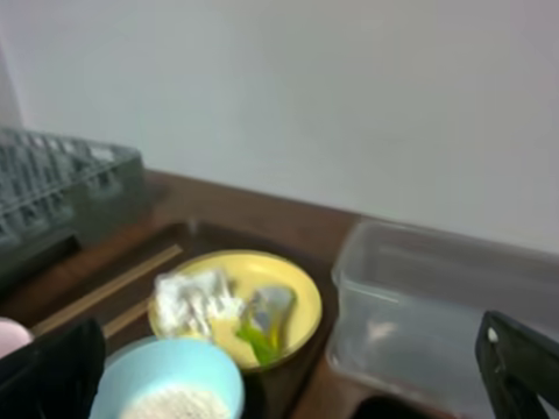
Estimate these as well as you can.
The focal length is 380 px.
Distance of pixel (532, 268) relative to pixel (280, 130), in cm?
42.8 centimeters.

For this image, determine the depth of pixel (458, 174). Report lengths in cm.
55.6 centimeters.

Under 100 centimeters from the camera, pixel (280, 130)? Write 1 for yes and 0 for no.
1

